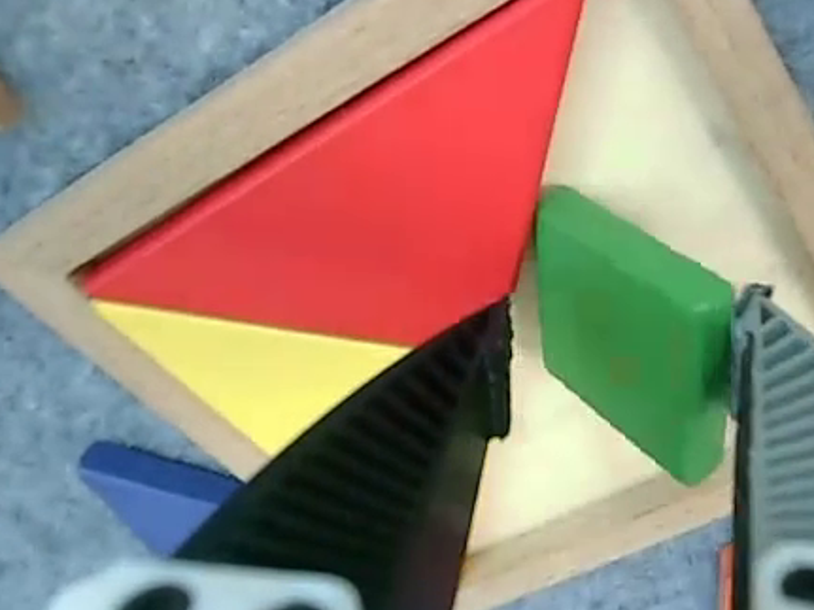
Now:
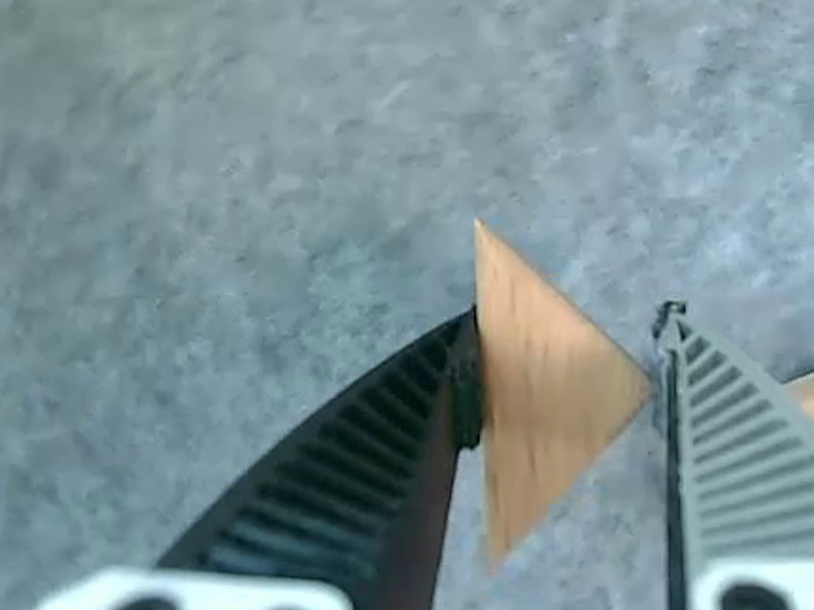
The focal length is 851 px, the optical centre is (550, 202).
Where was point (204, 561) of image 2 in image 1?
on the gripper
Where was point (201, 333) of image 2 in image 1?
out of view
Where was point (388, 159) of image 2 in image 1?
out of view
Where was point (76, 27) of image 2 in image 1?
out of view
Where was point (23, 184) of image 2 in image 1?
out of view
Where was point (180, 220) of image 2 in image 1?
out of view
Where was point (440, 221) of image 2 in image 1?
out of view
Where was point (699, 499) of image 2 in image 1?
on the gripper
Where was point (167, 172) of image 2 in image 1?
out of view
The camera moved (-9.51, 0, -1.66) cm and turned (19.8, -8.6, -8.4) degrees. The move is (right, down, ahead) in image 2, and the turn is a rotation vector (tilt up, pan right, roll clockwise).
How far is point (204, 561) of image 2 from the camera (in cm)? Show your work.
Same point in image 1: it moves with the camera, so can't triangulate
Depth ≈ 8.0 cm
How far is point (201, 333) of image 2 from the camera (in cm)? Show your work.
Same point in image 1: out of view, so can't triangulate
Depth ≈ 17.7 cm
